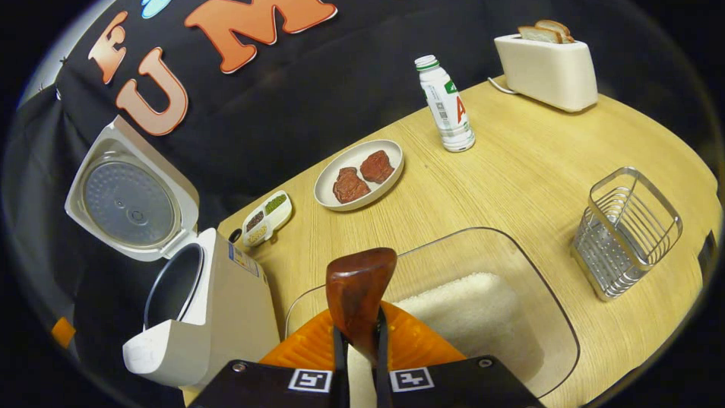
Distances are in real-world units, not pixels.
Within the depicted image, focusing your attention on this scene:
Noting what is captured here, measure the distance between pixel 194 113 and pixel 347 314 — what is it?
2.640 feet

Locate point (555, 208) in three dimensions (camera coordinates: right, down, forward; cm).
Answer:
(25.0, 0.9, 24.4)

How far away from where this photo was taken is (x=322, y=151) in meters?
0.757

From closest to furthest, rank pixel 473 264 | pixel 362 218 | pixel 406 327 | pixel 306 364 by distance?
pixel 306 364, pixel 406 327, pixel 473 264, pixel 362 218

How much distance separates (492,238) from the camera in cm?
27.2

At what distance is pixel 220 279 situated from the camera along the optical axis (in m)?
0.255

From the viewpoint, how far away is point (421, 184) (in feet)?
1.372

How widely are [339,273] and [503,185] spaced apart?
32.2 cm

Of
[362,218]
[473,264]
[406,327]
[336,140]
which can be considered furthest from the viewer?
[336,140]

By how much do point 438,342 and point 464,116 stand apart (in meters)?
0.394

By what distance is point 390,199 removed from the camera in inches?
17.01

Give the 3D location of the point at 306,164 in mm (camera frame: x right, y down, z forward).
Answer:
(-185, -148, 784)

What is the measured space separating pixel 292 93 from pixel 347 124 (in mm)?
199

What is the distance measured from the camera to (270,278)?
0.452 m

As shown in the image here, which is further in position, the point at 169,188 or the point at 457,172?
the point at 457,172

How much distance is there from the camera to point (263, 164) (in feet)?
2.487

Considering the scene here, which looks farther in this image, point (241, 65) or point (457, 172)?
point (241, 65)

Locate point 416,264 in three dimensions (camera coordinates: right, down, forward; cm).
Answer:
(7.0, 9.0, 30.7)

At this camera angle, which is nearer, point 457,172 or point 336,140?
point 457,172

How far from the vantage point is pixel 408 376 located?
0.214 feet

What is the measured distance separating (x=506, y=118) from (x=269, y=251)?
611mm

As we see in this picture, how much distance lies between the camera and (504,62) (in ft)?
1.308

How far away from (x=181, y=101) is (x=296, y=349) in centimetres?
82.7
